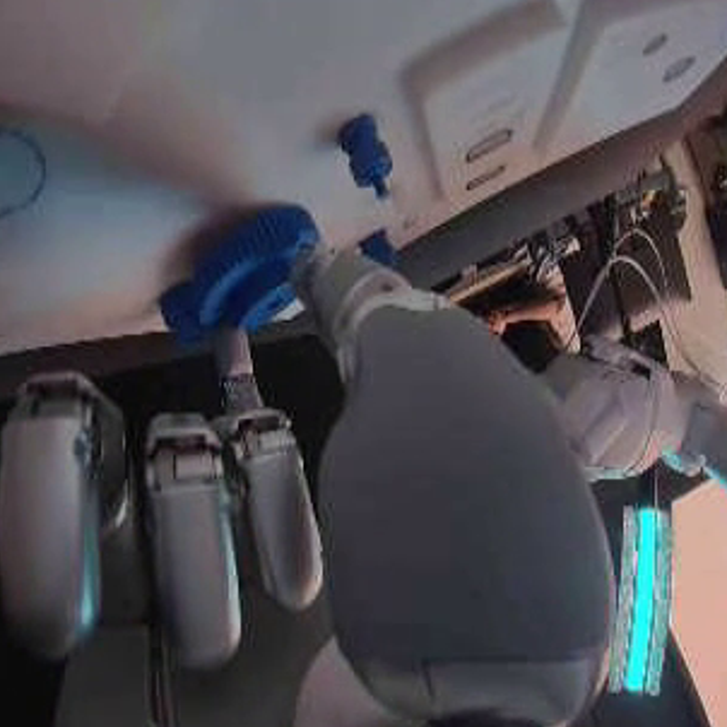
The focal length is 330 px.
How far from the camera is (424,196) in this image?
180 millimetres

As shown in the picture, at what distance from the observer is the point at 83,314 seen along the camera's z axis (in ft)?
0.34

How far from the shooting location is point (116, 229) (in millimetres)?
80

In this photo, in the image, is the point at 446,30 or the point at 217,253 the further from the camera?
the point at 217,253

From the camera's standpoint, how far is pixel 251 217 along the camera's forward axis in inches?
4.73

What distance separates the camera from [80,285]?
0.289 feet

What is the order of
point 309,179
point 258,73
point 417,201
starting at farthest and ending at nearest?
point 417,201 → point 309,179 → point 258,73

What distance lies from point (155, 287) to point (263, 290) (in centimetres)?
5.1

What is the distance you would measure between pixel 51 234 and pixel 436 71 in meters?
0.12

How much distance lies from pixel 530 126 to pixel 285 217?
124mm

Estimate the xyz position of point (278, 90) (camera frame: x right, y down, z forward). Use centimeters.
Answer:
(-2.0, -5.6, 7.0)

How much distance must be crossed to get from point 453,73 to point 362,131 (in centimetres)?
3.3

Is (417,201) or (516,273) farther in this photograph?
(516,273)

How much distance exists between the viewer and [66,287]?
0.08 m

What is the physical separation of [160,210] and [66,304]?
0.05 meters

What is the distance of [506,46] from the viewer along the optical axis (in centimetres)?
7.9

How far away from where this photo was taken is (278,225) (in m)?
0.12

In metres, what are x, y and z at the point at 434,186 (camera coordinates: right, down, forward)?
(0.041, -0.080, 0.173)

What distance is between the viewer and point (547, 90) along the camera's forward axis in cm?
10.9

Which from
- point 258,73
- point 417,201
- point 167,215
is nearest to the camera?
point 258,73

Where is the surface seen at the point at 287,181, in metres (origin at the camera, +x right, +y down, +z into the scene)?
(-0.027, -0.054, 0.111)

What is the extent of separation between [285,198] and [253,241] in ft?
0.06

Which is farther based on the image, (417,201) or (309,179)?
(417,201)
